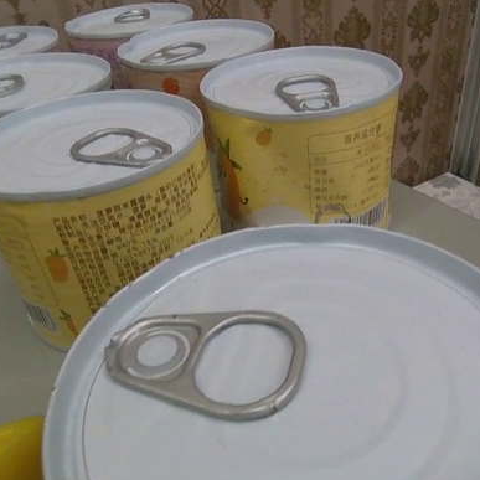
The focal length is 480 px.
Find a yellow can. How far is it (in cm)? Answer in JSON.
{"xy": [88, 185], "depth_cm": 12.3}
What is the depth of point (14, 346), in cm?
16.3
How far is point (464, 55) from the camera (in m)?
0.84
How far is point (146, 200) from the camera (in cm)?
13.3
